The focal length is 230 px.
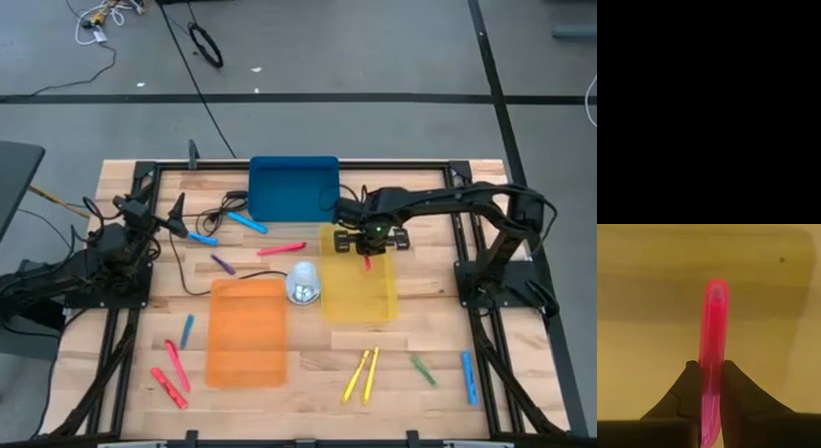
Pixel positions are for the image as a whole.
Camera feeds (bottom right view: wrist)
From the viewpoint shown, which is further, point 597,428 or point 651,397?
point 651,397

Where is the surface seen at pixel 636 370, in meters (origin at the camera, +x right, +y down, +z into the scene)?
(-0.048, 0.023, 0.149)

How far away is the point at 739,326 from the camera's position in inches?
5.54

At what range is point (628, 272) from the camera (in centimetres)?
12.5

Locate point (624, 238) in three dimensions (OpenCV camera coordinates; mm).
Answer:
(-45, -52, 118)

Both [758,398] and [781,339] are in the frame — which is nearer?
[758,398]

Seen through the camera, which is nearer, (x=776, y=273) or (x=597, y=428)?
(x=597, y=428)

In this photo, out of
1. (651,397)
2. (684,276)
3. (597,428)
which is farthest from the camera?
(651,397)

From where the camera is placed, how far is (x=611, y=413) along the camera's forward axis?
0.533 ft

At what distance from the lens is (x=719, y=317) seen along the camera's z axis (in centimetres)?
13.3

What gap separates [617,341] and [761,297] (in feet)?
0.297

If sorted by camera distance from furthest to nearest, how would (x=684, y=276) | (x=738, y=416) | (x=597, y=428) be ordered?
(x=684, y=276) → (x=738, y=416) → (x=597, y=428)

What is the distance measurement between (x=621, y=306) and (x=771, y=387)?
10.9 centimetres

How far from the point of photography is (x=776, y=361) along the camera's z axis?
0.151 metres

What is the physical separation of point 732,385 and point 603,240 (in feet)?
0.330

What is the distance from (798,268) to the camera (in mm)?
129

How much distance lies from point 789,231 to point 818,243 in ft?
0.055

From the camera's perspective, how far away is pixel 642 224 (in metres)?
0.116

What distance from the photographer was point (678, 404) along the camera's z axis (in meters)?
0.065

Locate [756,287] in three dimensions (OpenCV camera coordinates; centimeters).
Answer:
(2.6, -2.7, 13.2)

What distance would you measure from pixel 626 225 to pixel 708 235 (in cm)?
4.3

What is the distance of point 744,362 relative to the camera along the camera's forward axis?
5.93 inches
